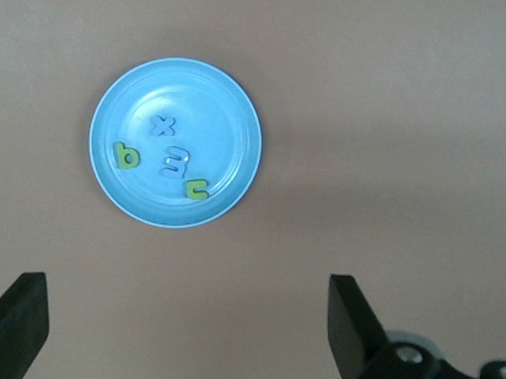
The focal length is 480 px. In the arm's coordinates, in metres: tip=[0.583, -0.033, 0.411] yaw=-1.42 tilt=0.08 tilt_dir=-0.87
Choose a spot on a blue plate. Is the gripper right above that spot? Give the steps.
Blue plate: at (173, 141)
Going straight down, the gripper lands at: (185, 159)
Error right in the picture ~ -0.013 m
Error up in the picture ~ 0.021 m
Picture right, in the arm's axes = (cos(yaw), sin(yaw)) = (cos(-1.42), sin(-1.42)) = (0.150, -0.989)
Picture up, in the arm's axes = (-sin(yaw), cos(yaw)) = (0.989, 0.150)
Move = error right * picture right + error up * picture up = -0.013 * (0.150, -0.989) + 0.021 * (0.989, 0.150) = (0.019, 0.016) m
New position = tip + move = (0.583, -0.033) + (0.019, 0.016) = (0.602, -0.017) m
Length of the move = sqrt(0.019**2 + 0.016**2) = 0.025 m
Lined up (within 0.02 m)? 0.025 >= 0.02, so no
